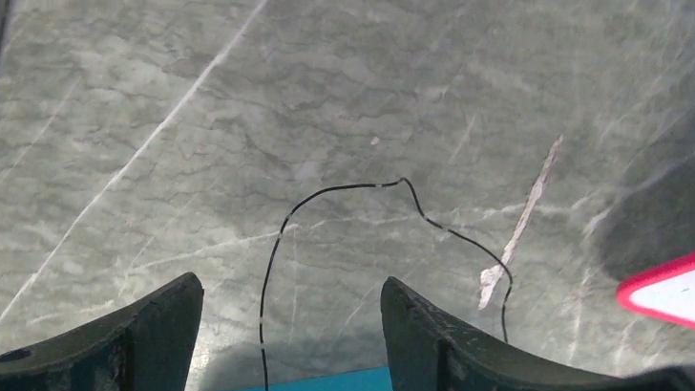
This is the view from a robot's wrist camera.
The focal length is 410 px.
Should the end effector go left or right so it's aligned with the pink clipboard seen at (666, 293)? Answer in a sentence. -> Horizontally, the pink clipboard seen at (666, 293) is offset from the gripper to the right.
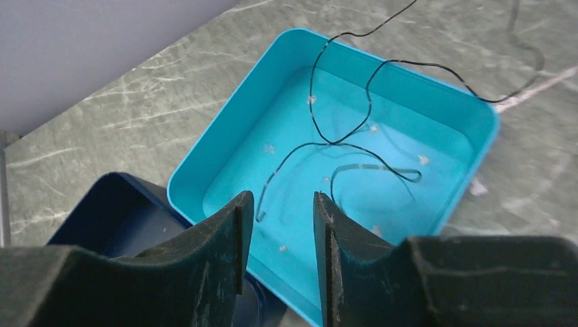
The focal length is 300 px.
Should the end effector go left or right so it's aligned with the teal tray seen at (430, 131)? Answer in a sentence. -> Horizontally, the teal tray seen at (430, 131) is offset from the gripper to the right.
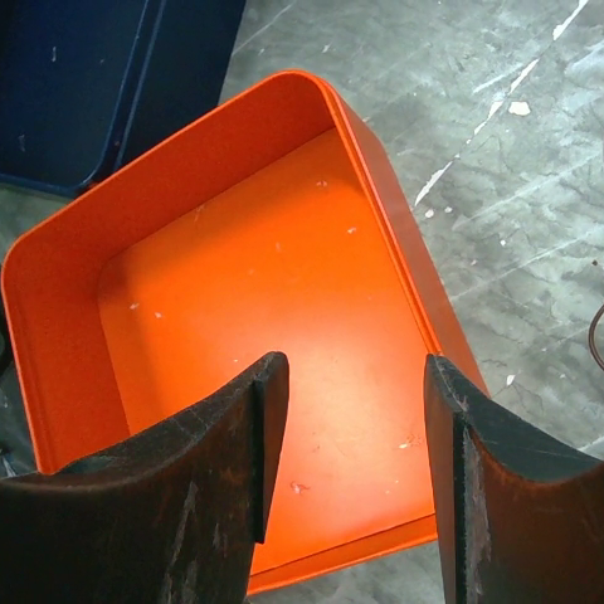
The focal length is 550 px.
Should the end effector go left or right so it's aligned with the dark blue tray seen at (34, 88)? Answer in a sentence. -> Horizontally, the dark blue tray seen at (34, 88) is offset from the gripper to the left.
